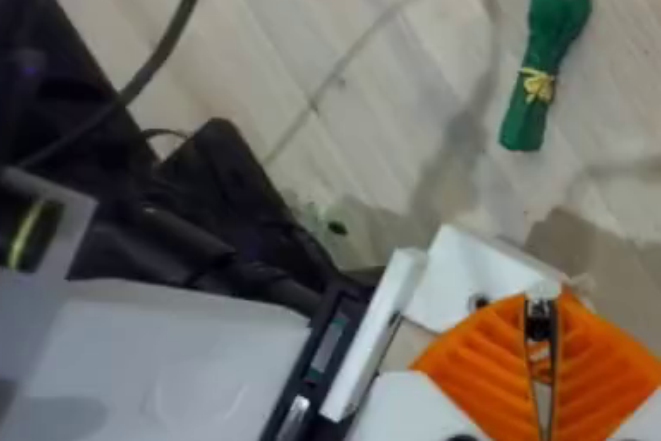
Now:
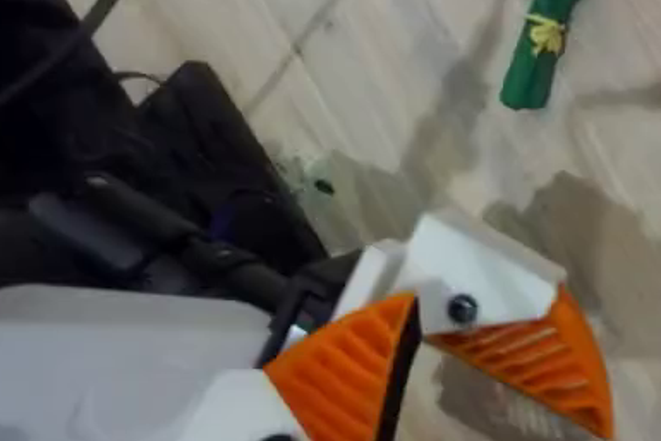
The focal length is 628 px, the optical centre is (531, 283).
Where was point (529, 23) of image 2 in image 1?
[523, 75]
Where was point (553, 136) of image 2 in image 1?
[548, 175]
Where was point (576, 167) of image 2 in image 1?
[570, 202]
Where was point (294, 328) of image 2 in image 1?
[331, 326]
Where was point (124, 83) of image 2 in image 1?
[151, 140]
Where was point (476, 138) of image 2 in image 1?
[477, 179]
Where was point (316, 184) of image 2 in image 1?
[330, 226]
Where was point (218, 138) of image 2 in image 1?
[239, 186]
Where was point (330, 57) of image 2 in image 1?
[343, 111]
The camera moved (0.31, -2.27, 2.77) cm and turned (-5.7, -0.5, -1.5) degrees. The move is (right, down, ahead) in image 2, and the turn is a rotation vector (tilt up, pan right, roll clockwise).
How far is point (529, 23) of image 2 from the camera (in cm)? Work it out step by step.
Match in image 1: (523, 75)
Lens distortion: small
Without the rotation = (523, 75) rotated by (5.7, 0.5, 1.5) degrees = (535, 3)
Shift in y = 3 - 23 = -20 px
Pixels from centre = 3 - 283 = -280 px
Depth = (focal length * move down - pixels from centre * move ahead) / shift = (628 * (-2.27) - (-280) * 2.77) / (-20) = (-1425.56 - (-775.6)) / (-20) = -649.96 / (-20) = 32.5 cm
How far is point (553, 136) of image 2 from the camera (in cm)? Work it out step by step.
Match in image 1: (548, 175)
Lens distortion: small
Without the rotation = (548, 175) rotated by (5.7, 0.5, 1.5) degrees = (558, 110)
Shift in y = 110 - 136 = -26 px
Pixels from centre = 110 - 283 = -173 px
Depth = (focal length * move down - pixels from centre * move ahead) / shift = (628 * (-2.27) - (-173) * 2.77) / (-26) = (-1425.56 - (-479.21)) / (-26) = -946.35 / (-26) = 36.4 cm
